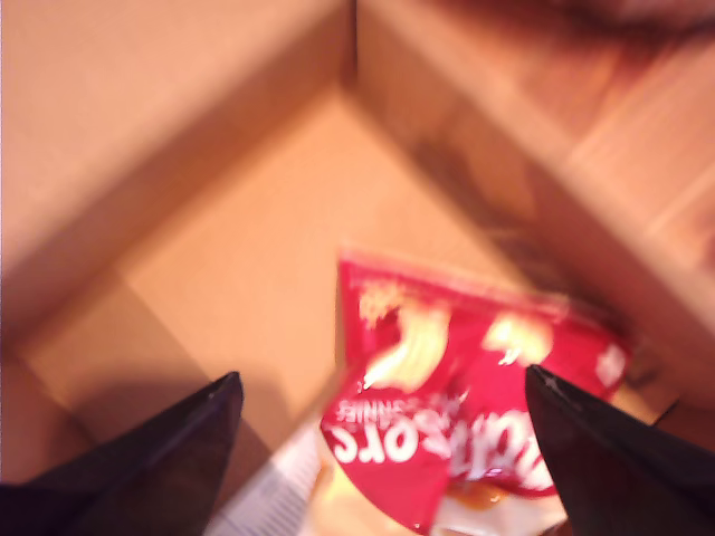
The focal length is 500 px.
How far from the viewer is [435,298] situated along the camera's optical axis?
0.176 meters

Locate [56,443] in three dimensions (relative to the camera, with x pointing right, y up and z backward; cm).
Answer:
(-11.1, -6.1, -18.3)

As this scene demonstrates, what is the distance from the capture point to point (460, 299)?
175 mm

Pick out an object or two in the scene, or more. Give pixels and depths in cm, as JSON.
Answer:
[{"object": "red bag", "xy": [468, 413], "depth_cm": 15.2}]

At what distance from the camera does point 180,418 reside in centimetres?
10.3

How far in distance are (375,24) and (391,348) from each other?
113mm

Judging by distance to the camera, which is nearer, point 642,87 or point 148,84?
point 148,84

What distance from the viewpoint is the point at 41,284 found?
185 millimetres

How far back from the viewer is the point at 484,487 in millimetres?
146

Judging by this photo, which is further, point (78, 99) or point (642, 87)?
point (642, 87)

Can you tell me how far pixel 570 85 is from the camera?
0.222 meters

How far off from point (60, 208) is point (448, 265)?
14.0 cm

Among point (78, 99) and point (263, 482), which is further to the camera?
point (263, 482)

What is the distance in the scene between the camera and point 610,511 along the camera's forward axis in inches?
3.70

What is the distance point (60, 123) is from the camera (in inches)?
6.18

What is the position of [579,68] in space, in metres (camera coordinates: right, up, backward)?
(0.094, 0.090, -0.222)

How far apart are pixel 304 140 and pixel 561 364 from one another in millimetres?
135

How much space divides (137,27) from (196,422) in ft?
0.421
